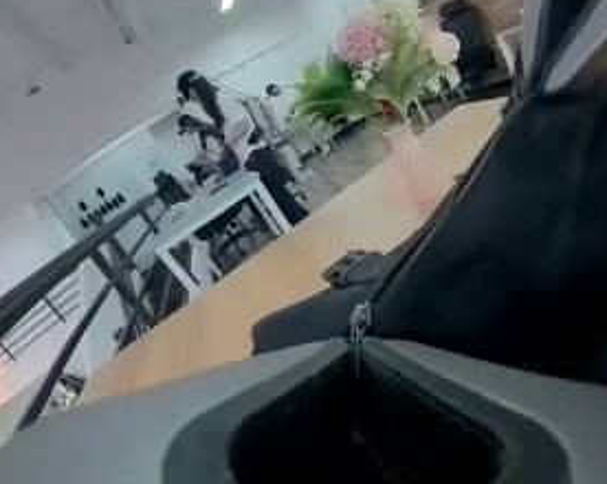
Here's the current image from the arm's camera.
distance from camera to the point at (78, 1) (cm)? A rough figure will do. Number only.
299

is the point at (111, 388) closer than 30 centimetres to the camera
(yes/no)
No.

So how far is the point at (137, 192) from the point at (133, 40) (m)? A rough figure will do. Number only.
2.59

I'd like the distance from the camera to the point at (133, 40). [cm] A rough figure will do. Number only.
459

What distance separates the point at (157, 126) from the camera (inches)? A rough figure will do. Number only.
211

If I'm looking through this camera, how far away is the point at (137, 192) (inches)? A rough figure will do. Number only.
222

